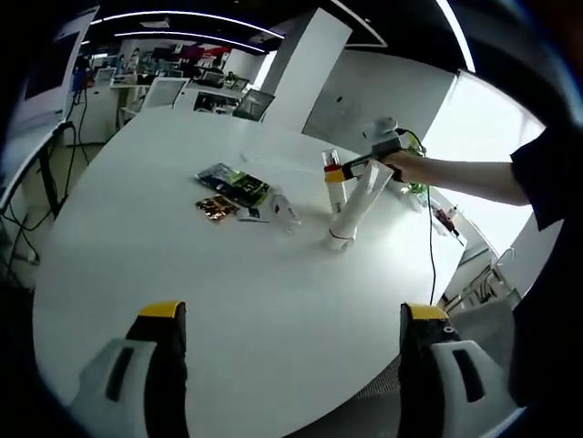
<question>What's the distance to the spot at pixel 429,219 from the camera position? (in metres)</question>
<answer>approximately 0.973 metres</answer>
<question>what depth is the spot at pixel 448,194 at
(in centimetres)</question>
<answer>approximately 185.9 centimetres</answer>
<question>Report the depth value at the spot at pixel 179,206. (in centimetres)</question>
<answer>approximately 29.1 centimetres</answer>
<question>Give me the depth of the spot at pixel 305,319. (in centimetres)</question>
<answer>approximately 23.1 centimetres</answer>
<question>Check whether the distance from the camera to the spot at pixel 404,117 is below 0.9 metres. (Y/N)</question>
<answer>N</answer>
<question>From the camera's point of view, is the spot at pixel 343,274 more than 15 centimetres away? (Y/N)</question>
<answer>Y</answer>
